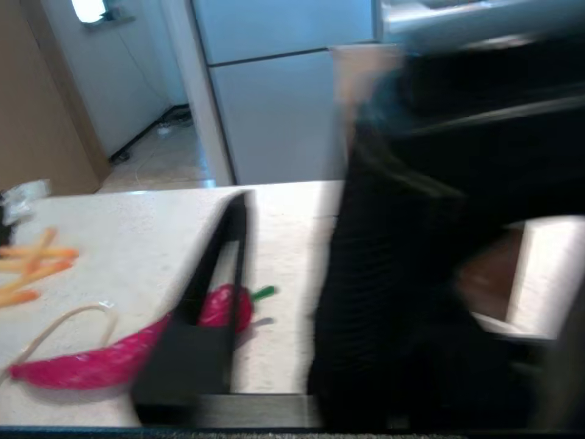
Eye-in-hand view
distance camera to the point at x=115, y=90 ... 10.1 ft.
the point at x=311, y=81 camera distance ... 5.0 ft.
estimated depth of the point at x=112, y=174 ... 9.1 ft.
more remote of the point at x=246, y=126 and the point at x=133, y=185 ... The point at x=133, y=185.
